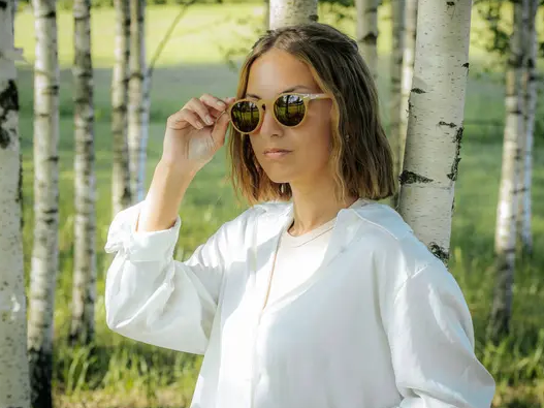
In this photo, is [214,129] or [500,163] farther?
[500,163]

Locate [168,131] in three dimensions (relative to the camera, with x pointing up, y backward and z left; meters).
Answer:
(0.18, -2.19, 0.26)

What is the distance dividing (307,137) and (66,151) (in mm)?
10998

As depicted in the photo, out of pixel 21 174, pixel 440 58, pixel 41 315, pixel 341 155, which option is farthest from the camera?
pixel 41 315

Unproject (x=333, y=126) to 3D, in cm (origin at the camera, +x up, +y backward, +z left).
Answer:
(18, -197, -14)

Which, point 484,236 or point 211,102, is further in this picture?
point 484,236

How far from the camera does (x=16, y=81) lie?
291cm

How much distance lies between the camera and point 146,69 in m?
7.20

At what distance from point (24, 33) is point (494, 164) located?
24.4 ft

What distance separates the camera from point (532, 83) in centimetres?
767

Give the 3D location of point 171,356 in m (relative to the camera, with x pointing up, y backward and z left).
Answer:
(-1.04, -5.86, 0.68)

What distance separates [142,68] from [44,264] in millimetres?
2375

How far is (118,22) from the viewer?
6645 millimetres

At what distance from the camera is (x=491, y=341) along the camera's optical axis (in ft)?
20.4

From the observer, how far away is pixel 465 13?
2332 mm

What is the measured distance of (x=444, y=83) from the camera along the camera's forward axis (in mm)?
2315

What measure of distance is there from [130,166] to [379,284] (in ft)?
19.6

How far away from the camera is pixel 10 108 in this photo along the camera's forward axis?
2900 mm

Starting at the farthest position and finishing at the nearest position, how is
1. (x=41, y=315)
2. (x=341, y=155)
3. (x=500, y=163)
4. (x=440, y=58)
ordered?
(x=500, y=163)
(x=41, y=315)
(x=440, y=58)
(x=341, y=155)

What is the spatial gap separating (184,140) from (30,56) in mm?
11885

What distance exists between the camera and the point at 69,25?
13.8 m

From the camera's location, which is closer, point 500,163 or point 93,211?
point 93,211

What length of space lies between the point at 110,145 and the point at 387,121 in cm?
409
